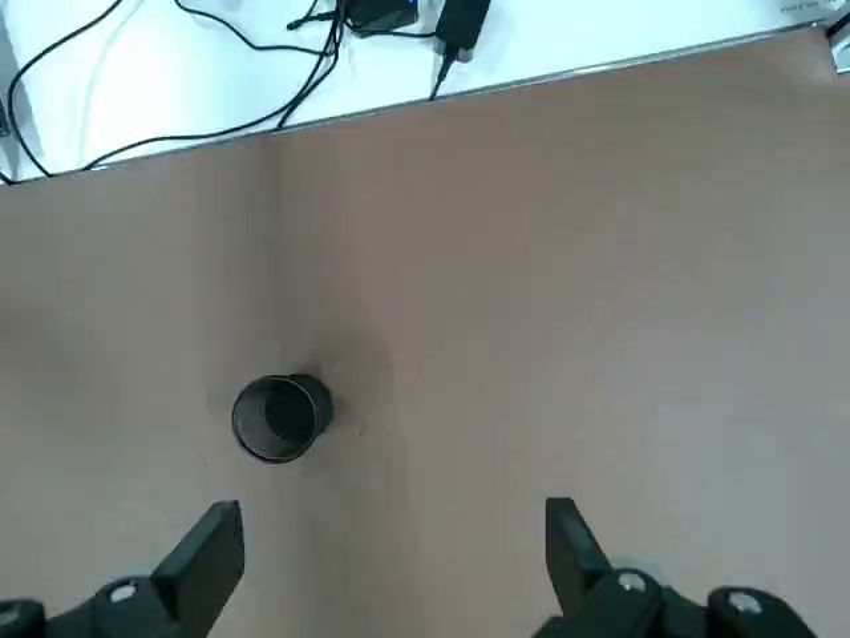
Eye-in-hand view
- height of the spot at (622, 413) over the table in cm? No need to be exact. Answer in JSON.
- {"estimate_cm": 0}
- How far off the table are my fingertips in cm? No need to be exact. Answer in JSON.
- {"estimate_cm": 46}
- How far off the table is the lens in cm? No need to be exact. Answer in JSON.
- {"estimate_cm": 62}
